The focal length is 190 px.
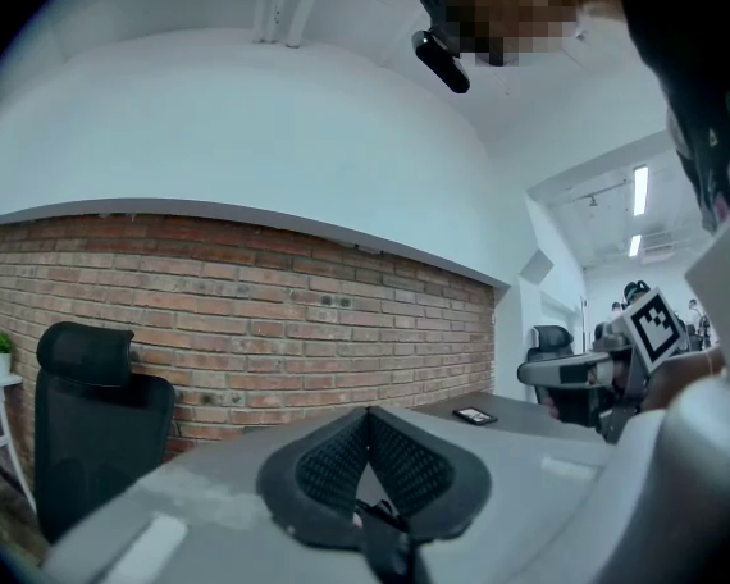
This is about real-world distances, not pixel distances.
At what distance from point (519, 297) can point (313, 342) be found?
1.229 meters

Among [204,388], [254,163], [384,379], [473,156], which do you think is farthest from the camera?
[473,156]

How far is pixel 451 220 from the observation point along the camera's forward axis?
854 millimetres

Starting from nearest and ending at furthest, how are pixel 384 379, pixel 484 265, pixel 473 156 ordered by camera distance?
pixel 384 379
pixel 484 265
pixel 473 156

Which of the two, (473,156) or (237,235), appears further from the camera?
(473,156)

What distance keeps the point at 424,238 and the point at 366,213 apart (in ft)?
0.852

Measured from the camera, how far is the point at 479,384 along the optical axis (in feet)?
3.339

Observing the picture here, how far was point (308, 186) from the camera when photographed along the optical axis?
22.64 inches

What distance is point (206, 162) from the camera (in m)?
0.442

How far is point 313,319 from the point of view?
652 millimetres

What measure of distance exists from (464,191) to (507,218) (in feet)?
1.570

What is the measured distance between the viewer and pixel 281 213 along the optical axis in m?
0.527

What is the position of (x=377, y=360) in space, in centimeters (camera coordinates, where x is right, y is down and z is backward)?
(4.9, 27.1, -73.4)

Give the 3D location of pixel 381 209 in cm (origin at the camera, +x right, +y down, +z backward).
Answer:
(5.9, -30.3, -68.3)

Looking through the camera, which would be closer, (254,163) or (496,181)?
(254,163)

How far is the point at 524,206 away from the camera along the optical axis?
1.054 m

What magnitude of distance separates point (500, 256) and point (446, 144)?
76.4cm

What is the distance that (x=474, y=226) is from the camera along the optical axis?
0.943 metres

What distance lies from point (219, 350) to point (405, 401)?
2.447ft

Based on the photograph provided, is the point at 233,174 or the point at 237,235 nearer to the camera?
the point at 233,174

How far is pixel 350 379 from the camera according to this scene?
67.1 cm

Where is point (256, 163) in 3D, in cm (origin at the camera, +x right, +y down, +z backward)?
(-34.1, -41.9, -51.2)

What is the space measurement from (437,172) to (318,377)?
3.573 feet
